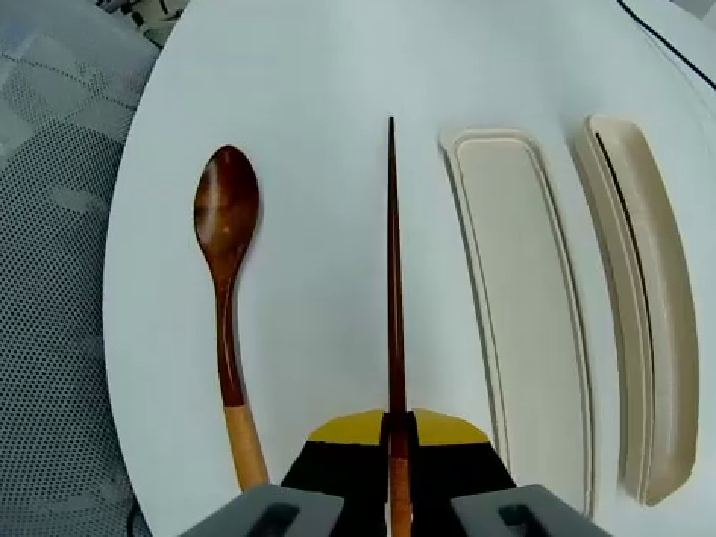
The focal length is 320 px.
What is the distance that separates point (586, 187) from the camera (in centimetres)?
15.0

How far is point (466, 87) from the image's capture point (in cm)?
17.4

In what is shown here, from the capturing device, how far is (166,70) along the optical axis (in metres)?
0.210

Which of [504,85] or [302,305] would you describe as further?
[504,85]

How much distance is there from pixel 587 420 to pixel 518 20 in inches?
12.16

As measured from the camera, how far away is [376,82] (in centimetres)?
17.9

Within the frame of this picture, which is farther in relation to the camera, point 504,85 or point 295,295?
point 504,85

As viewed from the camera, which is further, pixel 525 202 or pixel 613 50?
pixel 613 50

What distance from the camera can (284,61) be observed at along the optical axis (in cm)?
19.2

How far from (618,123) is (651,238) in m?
0.079

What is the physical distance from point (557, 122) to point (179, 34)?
35.5cm

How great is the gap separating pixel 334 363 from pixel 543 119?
7.52 inches

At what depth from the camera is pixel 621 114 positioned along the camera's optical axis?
16.2cm

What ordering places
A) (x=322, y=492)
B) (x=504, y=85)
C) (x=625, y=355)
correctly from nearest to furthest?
(x=322, y=492) < (x=625, y=355) < (x=504, y=85)

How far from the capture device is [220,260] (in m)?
0.151

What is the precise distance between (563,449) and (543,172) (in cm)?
15.4

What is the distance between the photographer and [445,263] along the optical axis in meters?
0.149

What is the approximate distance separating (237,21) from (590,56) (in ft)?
1.052

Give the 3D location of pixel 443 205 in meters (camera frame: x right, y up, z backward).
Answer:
(0.043, 0.032, -0.156)

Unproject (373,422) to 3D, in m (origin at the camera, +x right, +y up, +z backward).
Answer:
(0.004, -0.050, -0.096)

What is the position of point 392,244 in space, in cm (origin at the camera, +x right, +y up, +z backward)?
(1.6, 1.1, -15.3)

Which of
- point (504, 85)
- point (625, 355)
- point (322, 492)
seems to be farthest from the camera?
point (504, 85)

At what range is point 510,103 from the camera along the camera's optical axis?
16.9cm
